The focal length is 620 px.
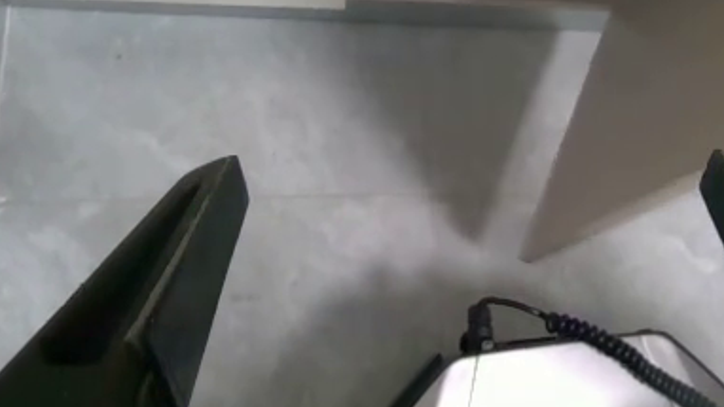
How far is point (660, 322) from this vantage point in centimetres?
85.9

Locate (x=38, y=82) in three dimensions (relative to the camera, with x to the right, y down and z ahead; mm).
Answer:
(-421, -160, 858)

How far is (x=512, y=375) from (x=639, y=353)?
13.8 cm

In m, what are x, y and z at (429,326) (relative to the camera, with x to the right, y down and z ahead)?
(0.092, 0.167, 0.830)

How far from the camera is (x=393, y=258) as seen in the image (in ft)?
2.789

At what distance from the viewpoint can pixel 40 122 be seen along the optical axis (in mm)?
846

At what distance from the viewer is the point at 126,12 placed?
2.937ft

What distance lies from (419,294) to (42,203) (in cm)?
49.4

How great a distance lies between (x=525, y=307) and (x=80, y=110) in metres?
0.655

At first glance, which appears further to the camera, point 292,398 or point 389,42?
point 389,42

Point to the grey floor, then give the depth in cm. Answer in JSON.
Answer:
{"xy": [302, 137], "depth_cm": 88.3}

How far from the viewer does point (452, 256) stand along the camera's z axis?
859 mm

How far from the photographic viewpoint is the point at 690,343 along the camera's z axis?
0.860 m

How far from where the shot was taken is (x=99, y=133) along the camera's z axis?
852 millimetres

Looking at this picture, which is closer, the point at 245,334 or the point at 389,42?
the point at 245,334

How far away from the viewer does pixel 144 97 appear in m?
0.871

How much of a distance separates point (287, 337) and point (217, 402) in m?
0.112
